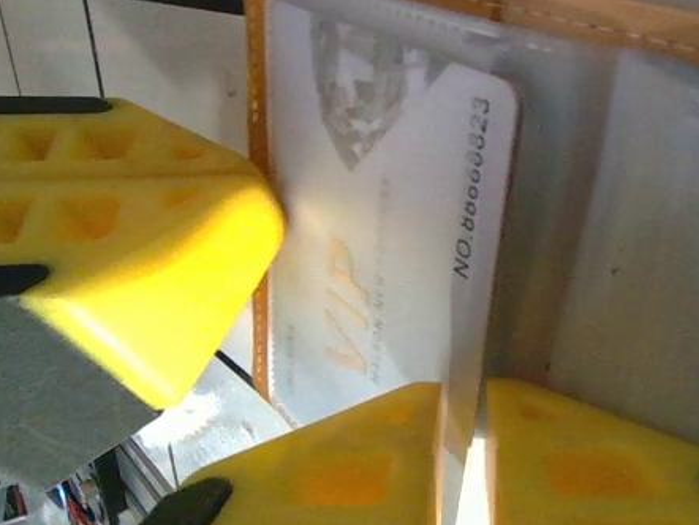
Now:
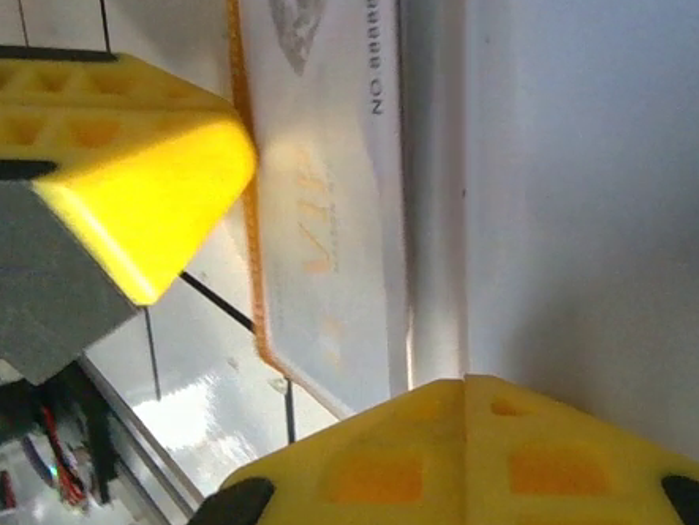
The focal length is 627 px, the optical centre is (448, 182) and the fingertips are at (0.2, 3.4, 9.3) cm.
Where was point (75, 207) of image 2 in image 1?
[78, 321]
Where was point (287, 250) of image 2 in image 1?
[306, 323]
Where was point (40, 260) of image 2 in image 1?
[39, 376]
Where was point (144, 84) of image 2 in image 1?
[148, 141]
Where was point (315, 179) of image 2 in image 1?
[357, 283]
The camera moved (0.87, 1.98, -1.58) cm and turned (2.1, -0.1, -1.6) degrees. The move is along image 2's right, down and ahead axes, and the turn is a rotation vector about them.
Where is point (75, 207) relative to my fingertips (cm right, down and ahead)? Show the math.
In image 1: (78, 321)
Lens distortion: small
With the camera's turn undone = (78, 321) rotated by (-2.1, 0.1, 1.6) degrees = (72, 335)
Parallax in y = 335 - 207 = 128 px
Pixels from centre = 335 - 182 = 153 px
Depth = (focal length · move down - pixels from centre · move ahead) / parallax = (627 · 1.98 - 153 · (-1.58)) / 128 = (1241.46 - (-241.74)) / 128 = 1483.2 / 128 = 11.6 cm
Right of the camera = (x - centre x) · depth / focal length = (75 - 448) · 11.6 / 627 = -6.9 cm
Down from the camera = (y - centre y) · depth / focal length = (207 - 182) · 11.6 / 627 = 0.5 cm
Offset = (right, down, depth) - fingertips = (-6.9, 0.5, 11.6) - (0.2, 3.4, 9.3) = (-7.1, -2.9, 2.3) cm
If I closed now, would that point be between the fingertips? no
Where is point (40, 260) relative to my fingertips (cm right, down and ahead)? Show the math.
In image 1: (39, 376)
Lens distortion: small
With the camera's turn undone = (39, 376) rotated by (-2.1, 0.1, 1.6) degrees = (30, 390)
Parallax in y = 390 - 260 = 130 px
Pixels from centre = 390 - 182 = 208 px
Depth = (focal length · move down - pixels from centre · move ahead) / parallax = (627 · 1.98 - 208 · (-1.58)) / 130 = (1241.46 - (-328.64)) / 130 = 1570.1 / 130 = 12.1 cm
Right of the camera = (x - centre x) · depth / focal length = (40 - 448) · 12.1 / 627 = -7.9 cm
Down from the camera = (y - centre y) · depth / focal length = (260 - 182) · 12.1 / 627 = 1.5 cm
Offset = (right, down, depth) - fingertips = (-7.9, 1.5, 12.1) - (0.2, 3.4, 9.3) = (-8.1, -1.9, 2.8) cm
If I closed now, would that point be between the fingertips? no
